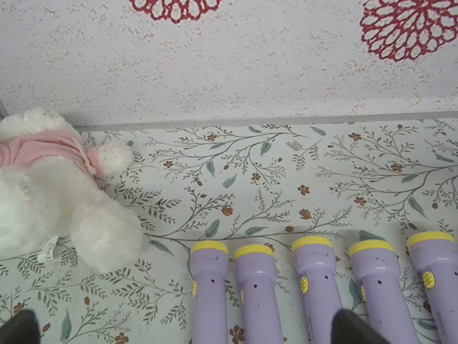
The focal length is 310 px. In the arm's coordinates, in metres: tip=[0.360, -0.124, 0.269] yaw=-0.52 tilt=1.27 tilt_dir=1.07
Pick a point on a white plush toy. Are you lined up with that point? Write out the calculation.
White plush toy: at (35, 198)
Where the gripper would land if lowered straight down: below the picture
Error right in the picture: about -0.148 m
Error up in the picture: about 0.139 m
Picture right, in the arm's axes = (cos(yaw), sin(yaw)) = (cos(-0.52), sin(-0.52)) = (0.868, -0.497)
Picture up, in the arm's axes = (-sin(yaw), cos(yaw)) = (0.497, 0.868)
Move = error right * picture right + error up * picture up = -0.148 * (0.868, -0.497) + 0.139 * (0.497, 0.868) = (-0.059, 0.194) m
New position = tip + move = (0.360, -0.124) + (-0.059, 0.194) = (0.301, 0.070) m
Length of the move = sqrt((-0.059)^2 + 0.194^2) = 0.203 m
Lined up (within 0.02 m)? 0.203 >= 0.02, so no
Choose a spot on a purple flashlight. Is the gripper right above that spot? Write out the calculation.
Purple flashlight: at (253, 258)
Where the gripper would land if lowered straight down: below the picture
Error right in the picture: about 0.053 m
Error up in the picture: about 0.132 m
Picture right, in the arm's axes = (cos(yaw), sin(yaw)) = (cos(-0.52), sin(-0.52)) = (0.868, -0.497)
Picture up, in the arm's axes = (-sin(yaw), cos(yaw)) = (0.497, 0.868)
Move = error right * picture right + error up * picture up = 0.053 * (0.868, -0.497) + 0.132 * (0.497, 0.868) = (0.112, 0.088) m
New position = tip + move = (0.360, -0.124) + (0.112, 0.088) = (0.472, -0.036) m
Length of the move = sqrt(0.112^2 + 0.088^2) = 0.142 m
Lined up (within 0.02 m)? 0.142 >= 0.02, so no
